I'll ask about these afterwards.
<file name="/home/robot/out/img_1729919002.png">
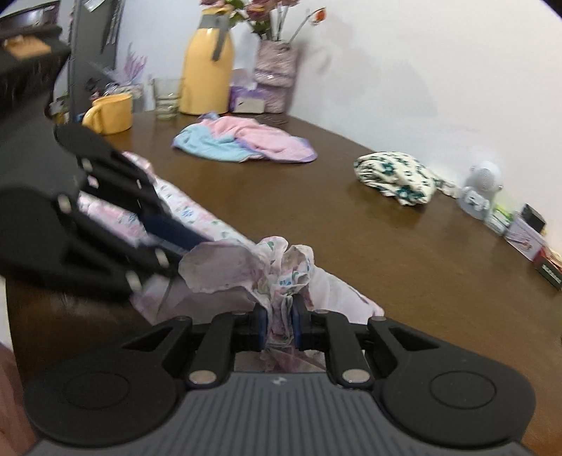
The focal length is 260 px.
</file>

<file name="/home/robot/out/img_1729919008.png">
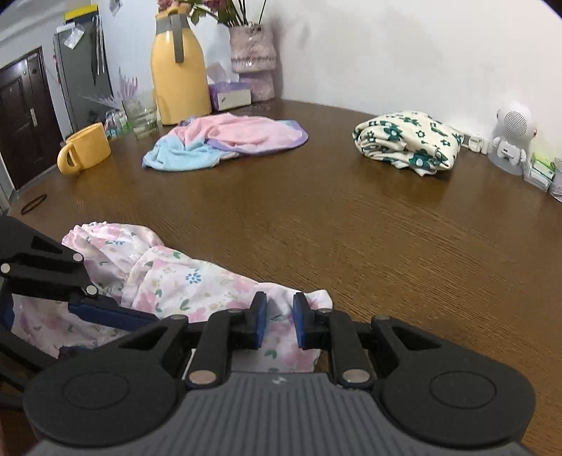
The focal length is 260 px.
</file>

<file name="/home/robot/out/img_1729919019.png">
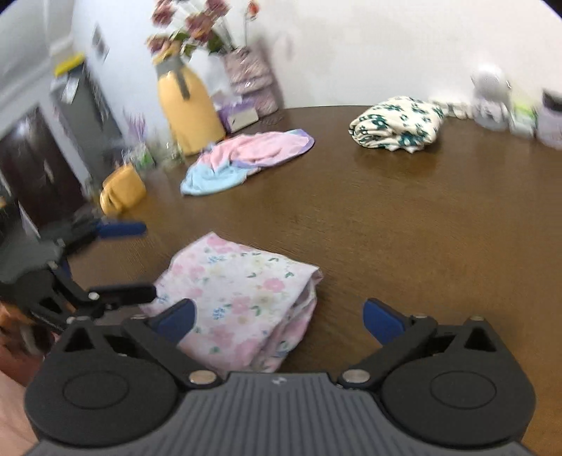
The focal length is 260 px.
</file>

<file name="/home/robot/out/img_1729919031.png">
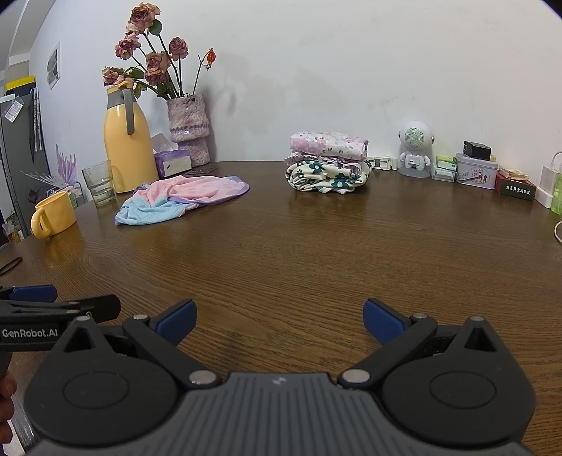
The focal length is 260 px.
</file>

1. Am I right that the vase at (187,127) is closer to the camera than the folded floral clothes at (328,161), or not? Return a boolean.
false
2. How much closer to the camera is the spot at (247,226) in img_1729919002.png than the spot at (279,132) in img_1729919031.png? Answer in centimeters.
44.1 cm
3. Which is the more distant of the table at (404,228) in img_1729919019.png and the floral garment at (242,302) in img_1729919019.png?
the table
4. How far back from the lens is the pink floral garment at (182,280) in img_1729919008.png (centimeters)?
16.1 cm
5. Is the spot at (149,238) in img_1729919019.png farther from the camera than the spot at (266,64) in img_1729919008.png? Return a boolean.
false
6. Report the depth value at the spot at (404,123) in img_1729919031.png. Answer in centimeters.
56.3 cm
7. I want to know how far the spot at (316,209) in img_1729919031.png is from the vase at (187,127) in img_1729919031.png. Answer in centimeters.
57.3 cm
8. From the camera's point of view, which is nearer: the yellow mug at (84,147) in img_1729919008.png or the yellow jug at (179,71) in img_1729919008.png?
the yellow mug
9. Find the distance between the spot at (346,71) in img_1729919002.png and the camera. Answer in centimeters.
63.8 cm
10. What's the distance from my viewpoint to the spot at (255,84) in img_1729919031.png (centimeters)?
69.2 cm
